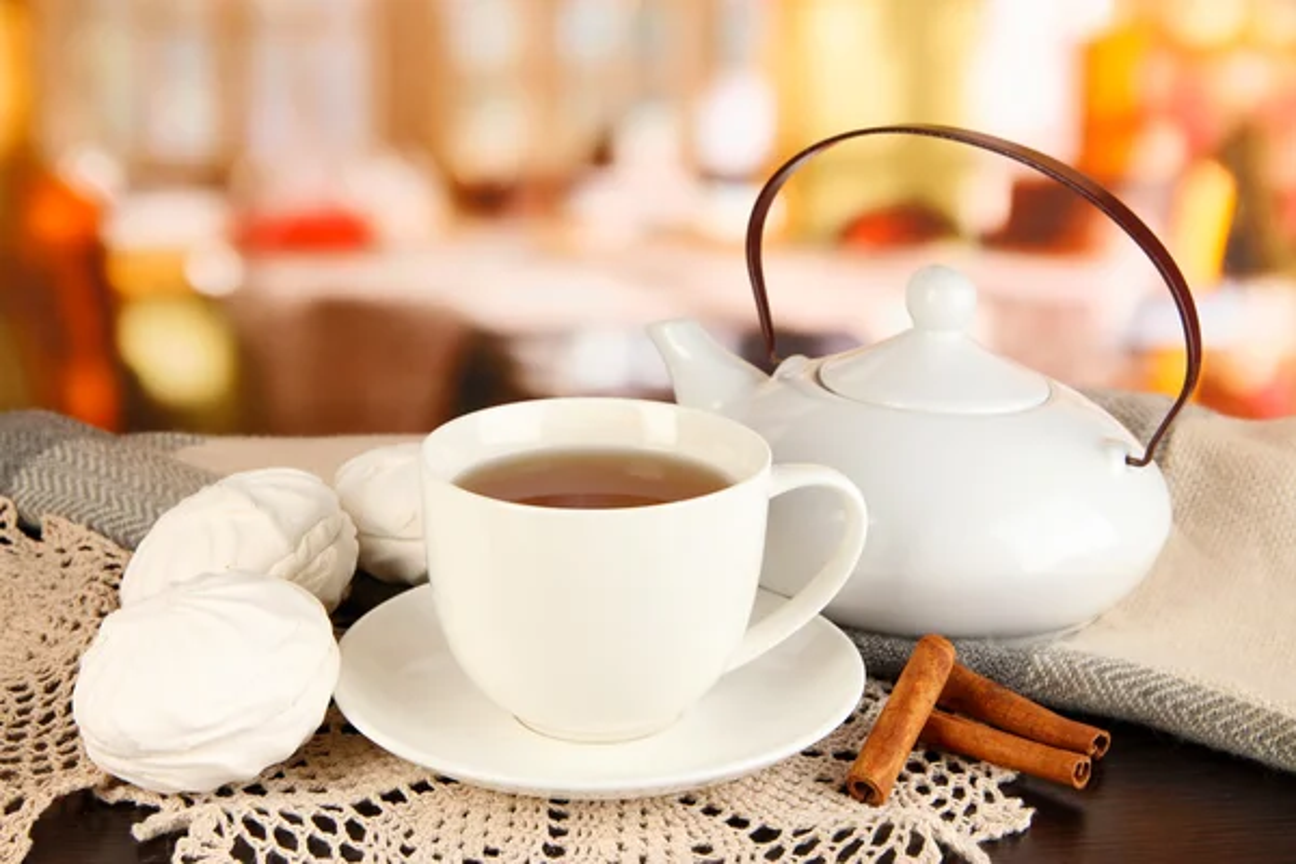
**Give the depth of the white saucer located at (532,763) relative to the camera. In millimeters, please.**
669 mm.

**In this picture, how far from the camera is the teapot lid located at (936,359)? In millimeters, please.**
781 mm.

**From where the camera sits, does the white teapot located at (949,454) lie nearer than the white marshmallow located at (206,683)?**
Nope.

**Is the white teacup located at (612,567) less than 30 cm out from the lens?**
Nope.

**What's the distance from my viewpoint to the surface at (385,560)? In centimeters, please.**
80.6 cm.

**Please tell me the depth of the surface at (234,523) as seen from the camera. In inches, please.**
29.1 in.

